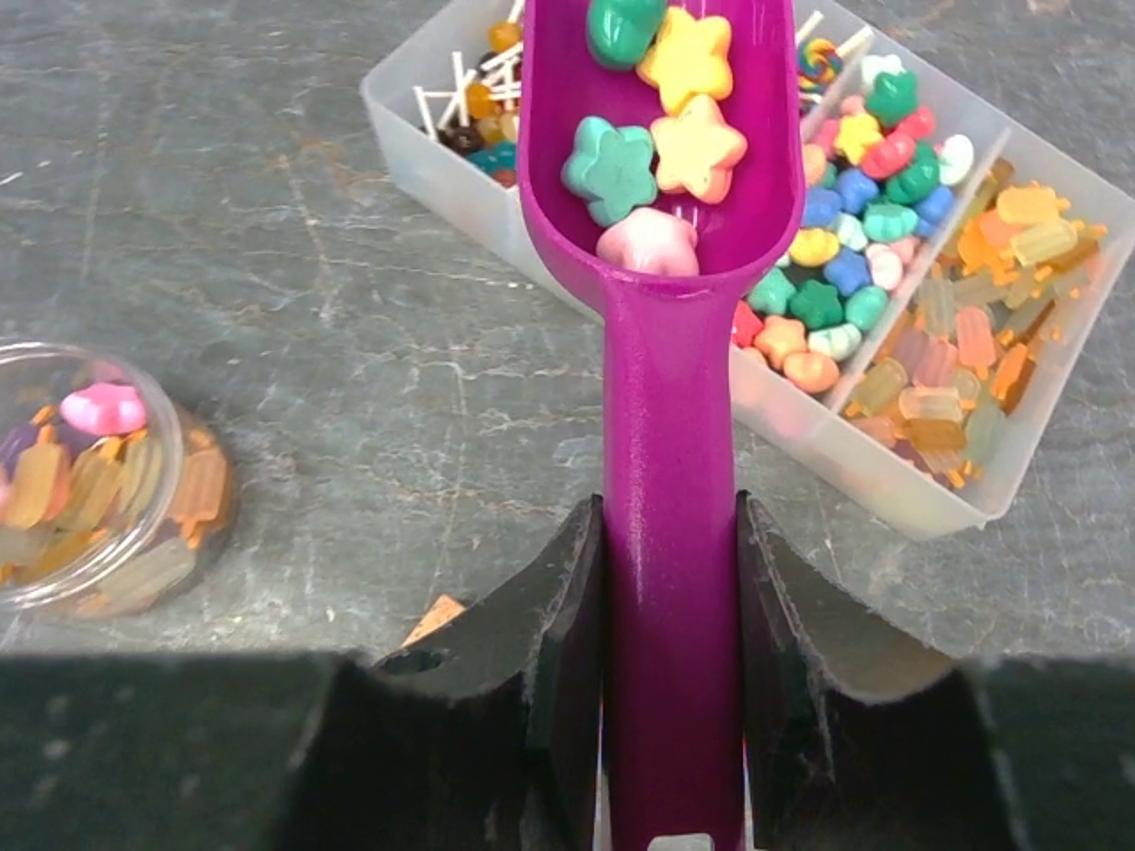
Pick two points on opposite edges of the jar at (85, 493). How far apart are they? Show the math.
Actual size ≈ 9.2 cm
Edge pixels: (85, 348), (85, 616)
Apparent size = 616 - 348 = 268 px
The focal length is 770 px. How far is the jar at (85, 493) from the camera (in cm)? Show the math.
Distance from the camera = focal length · actual size / apparent size = 770 · 9.2 / 268 = 26.4 cm
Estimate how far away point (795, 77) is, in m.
0.162
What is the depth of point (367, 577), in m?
0.288
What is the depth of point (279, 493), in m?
0.292
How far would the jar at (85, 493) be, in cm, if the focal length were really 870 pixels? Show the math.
Distance from the camera = focal length · actual size / apparent size = 870 · 9.2 / 268 = 29.9 cm
